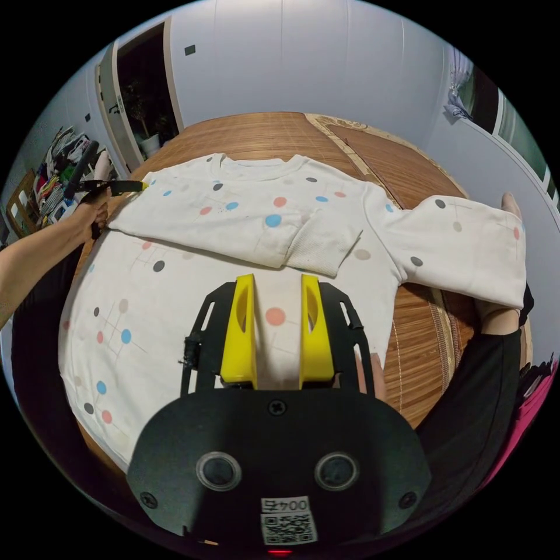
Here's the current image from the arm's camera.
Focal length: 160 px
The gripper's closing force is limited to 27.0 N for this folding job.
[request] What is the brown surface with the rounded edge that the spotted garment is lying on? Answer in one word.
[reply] Table
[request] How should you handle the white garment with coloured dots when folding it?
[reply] Pinch the fabric gently by an edge and lift it slowly, smoothing out wrinkles as you fold.
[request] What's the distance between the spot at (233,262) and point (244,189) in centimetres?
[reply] roughly 16.3 centimetres
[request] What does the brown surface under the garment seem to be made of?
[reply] It seems to be made of wood or a wood-like material.
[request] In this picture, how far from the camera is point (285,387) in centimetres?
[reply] roughly 13.6 centimetres
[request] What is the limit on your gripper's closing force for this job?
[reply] 27.0 N
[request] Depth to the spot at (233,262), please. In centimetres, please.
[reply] roughly 19.6 centimetres
